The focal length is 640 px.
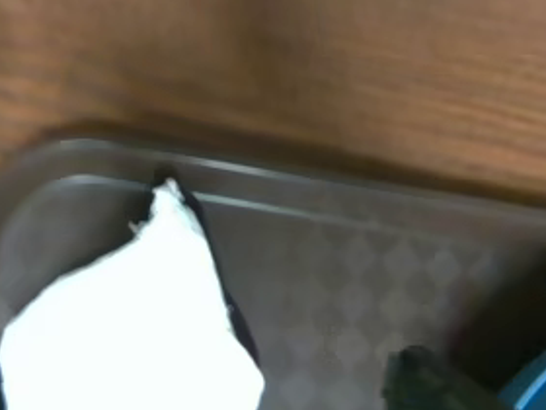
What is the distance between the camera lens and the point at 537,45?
28.8 cm

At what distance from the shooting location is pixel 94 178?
0.778ft

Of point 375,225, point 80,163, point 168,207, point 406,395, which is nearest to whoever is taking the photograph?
point 406,395

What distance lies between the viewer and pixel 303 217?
25.4cm

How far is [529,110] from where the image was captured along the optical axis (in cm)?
28.3

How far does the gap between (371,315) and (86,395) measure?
0.112m

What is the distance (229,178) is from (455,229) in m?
0.093

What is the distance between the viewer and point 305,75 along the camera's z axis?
264 millimetres

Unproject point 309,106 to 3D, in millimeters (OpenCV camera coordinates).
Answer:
(14, -41, 262)

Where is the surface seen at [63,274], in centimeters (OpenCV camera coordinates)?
(-7.8, 2.6, 23.0)

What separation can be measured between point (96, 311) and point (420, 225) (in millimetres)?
133

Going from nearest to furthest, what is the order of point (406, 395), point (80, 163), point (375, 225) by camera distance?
point (406, 395) < point (80, 163) < point (375, 225)

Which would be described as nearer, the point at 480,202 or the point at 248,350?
the point at 248,350

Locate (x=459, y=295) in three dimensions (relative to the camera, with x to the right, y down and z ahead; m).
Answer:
(0.072, 0.035, 0.263)

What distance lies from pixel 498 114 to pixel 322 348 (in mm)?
124

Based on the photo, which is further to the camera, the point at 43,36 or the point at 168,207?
the point at 43,36

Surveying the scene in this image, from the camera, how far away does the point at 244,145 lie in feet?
0.833

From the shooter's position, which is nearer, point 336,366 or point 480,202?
point 336,366

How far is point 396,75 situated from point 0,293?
0.181m

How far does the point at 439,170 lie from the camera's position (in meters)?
0.270

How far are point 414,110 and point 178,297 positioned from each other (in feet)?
0.428

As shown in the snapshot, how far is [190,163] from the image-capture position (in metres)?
0.245

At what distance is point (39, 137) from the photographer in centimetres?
23.6
